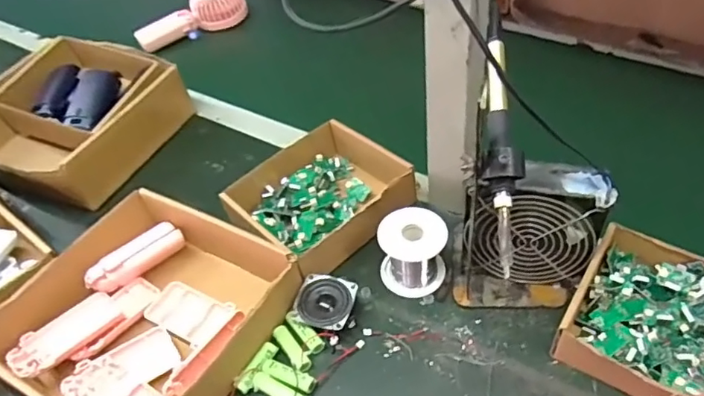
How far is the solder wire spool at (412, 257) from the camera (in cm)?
53.7
